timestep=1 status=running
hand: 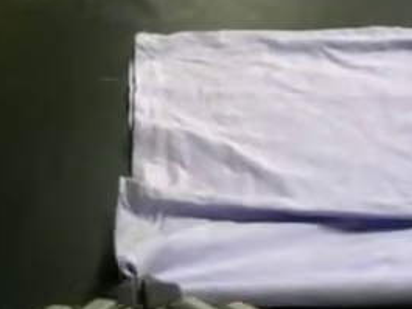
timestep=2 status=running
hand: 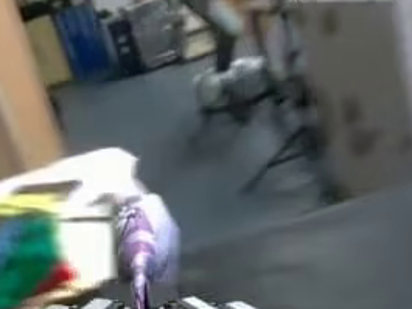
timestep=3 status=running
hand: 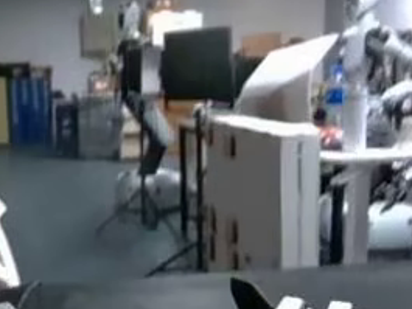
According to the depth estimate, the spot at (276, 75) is 290 cm from the camera.
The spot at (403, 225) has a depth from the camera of 313 cm.
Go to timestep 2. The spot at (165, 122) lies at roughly 419 cm from the camera.
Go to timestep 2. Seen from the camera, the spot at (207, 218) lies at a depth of 250 cm.
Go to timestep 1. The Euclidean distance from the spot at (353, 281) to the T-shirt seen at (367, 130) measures 13 cm.
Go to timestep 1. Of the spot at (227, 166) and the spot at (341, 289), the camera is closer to the spot at (341, 289).
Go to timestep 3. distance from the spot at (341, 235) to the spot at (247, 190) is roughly 114 cm
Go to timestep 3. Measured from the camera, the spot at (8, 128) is 774 cm away.
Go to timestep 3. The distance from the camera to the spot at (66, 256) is 297 cm.
